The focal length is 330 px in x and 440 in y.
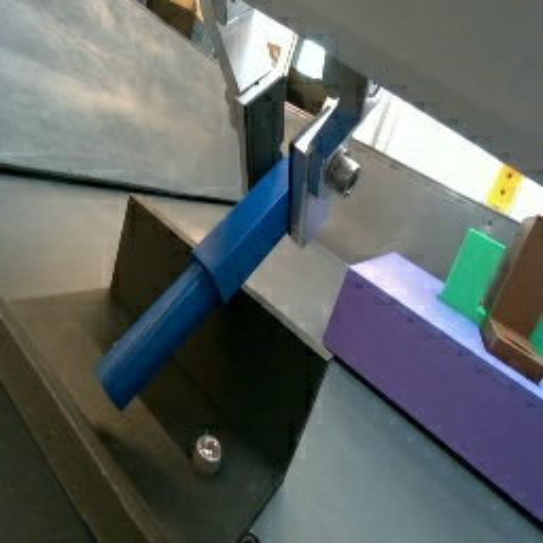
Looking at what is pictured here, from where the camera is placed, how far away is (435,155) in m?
0.867

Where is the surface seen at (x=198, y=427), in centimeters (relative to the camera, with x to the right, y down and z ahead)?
(-2.7, 4.7, 13.3)

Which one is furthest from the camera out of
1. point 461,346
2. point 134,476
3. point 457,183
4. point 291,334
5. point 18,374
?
point 457,183

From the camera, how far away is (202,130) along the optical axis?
48.4 cm

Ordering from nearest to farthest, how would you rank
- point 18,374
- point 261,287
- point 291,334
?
point 18,374 < point 291,334 < point 261,287

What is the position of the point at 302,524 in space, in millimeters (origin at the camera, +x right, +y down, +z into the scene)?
(14, 74, 128)

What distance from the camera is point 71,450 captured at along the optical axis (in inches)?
2.72

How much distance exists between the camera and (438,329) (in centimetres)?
21.5

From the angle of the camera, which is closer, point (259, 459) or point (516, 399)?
point (259, 459)

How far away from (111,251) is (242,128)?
5.77 inches

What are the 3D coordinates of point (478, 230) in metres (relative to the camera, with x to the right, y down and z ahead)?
(0.300, -0.044, 0.463)

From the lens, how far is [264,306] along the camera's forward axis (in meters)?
0.135

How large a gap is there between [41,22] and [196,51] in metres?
0.254

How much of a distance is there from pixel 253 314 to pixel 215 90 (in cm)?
47.9

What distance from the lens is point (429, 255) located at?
486 millimetres

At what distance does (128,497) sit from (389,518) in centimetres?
12.9

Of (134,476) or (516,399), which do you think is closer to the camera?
(134,476)

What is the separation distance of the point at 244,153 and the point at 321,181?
0.036 metres

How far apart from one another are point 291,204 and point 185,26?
261.1 cm

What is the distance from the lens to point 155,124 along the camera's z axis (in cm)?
40.1

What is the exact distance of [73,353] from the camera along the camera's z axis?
13.4 centimetres

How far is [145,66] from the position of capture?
410 millimetres
